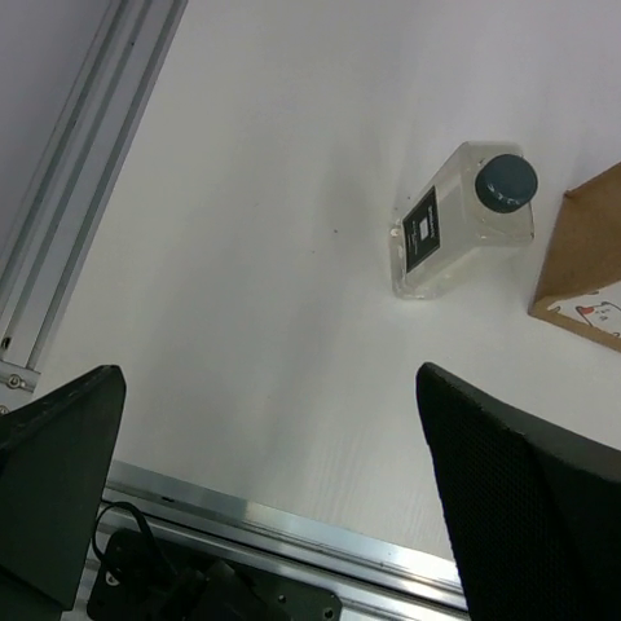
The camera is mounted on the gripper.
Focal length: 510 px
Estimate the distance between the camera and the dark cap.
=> approx. 31.3cm
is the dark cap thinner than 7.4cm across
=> yes
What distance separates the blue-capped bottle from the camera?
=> approx. 32.9cm
